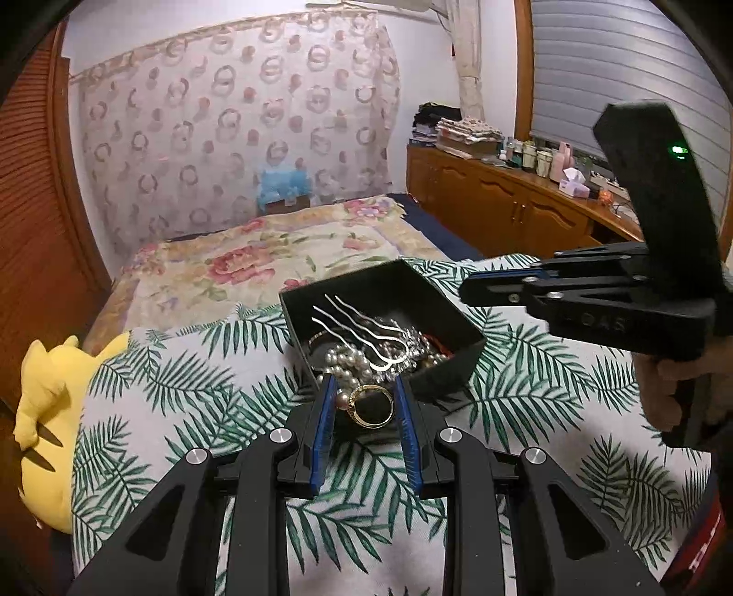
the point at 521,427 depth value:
20 centimetres
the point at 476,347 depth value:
20 centimetres
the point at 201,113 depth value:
124 centimetres
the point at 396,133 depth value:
187 centimetres
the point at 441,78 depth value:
161 centimetres
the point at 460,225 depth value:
172 centimetres
